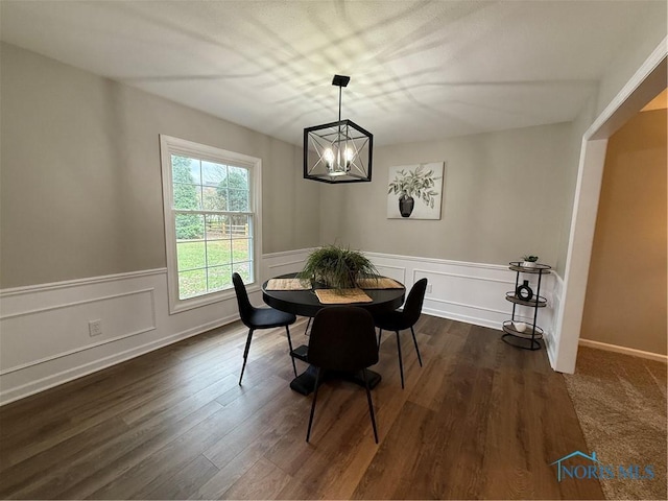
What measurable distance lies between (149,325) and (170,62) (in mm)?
2245

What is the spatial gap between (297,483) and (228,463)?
0.40m

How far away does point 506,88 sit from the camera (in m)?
2.18

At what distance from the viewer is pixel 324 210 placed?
454 centimetres

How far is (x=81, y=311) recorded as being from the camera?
84.6 inches

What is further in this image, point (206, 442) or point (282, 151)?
point (282, 151)

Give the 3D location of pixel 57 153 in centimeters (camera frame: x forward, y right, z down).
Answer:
(196, -202, -71)

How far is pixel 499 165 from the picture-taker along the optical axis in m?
3.20

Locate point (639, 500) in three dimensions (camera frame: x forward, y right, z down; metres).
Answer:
(1.29, 1.47, 1.21)

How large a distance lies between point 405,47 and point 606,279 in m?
3.06

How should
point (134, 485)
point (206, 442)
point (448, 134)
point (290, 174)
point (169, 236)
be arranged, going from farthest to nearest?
point (290, 174), point (448, 134), point (169, 236), point (206, 442), point (134, 485)

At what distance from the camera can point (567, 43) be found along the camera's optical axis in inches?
63.6

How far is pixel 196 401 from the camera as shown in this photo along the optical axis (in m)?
1.91

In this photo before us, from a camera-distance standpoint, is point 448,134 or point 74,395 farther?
point 448,134

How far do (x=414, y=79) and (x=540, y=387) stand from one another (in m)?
2.64

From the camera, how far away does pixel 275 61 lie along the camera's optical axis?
6.16ft

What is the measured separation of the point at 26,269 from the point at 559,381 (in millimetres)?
4170

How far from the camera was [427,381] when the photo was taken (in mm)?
2221

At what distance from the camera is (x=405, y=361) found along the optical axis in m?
2.53

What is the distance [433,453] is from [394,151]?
3.47 m

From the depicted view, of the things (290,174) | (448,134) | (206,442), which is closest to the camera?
(206,442)

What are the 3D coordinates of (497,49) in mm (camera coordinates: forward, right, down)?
(1685, 1029, -1265)

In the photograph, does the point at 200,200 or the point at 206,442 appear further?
the point at 200,200
